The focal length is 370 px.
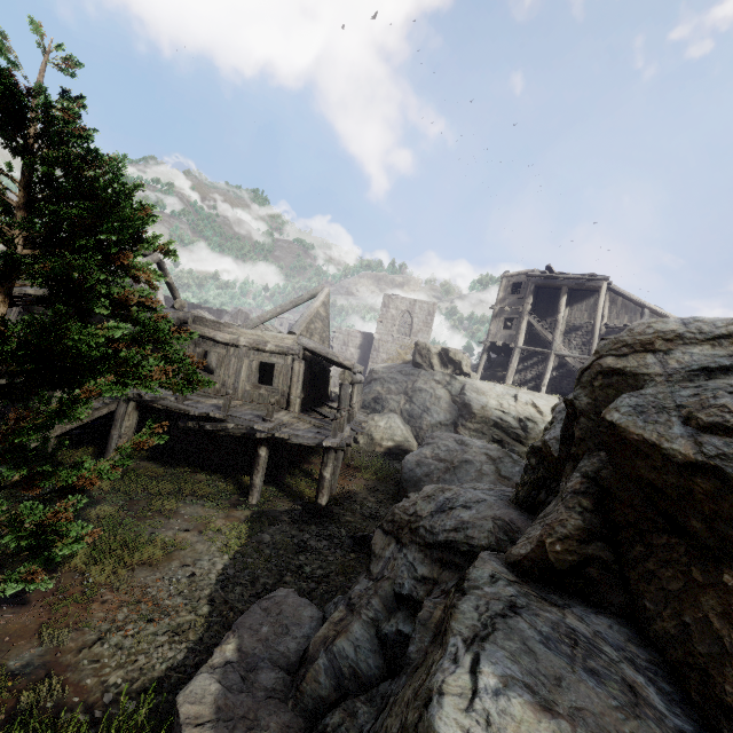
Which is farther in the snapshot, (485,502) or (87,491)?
(87,491)

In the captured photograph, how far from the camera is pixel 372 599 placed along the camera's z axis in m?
5.62

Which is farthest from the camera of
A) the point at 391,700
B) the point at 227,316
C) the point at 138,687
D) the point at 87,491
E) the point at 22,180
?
the point at 227,316

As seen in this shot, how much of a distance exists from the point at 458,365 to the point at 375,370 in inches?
264

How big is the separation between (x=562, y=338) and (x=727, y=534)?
27.6 m

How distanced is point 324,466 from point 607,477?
8929 mm

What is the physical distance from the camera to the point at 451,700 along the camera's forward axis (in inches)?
99.6

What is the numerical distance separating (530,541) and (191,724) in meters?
4.21

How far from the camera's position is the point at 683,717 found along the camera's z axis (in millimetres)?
2545

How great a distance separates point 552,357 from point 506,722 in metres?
26.1

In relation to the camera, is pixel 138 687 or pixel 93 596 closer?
pixel 138 687

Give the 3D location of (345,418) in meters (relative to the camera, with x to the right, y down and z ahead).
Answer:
(-0.82, 2.02, 14.22)

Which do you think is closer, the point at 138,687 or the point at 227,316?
the point at 138,687

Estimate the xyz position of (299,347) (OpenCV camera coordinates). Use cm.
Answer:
(-263, -74, 1440)

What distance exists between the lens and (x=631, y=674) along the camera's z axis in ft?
9.12

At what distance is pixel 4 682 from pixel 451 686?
20.1ft

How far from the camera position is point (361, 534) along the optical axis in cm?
1048

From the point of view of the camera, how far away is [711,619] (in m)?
2.66

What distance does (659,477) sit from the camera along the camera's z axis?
3.15 metres

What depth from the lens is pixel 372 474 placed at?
55.4ft

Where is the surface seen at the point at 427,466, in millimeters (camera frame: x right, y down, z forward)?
(2428, 3971, 14523)

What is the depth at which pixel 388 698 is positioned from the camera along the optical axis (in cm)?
391

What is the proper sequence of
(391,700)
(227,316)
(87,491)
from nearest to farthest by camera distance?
(391,700) < (87,491) < (227,316)
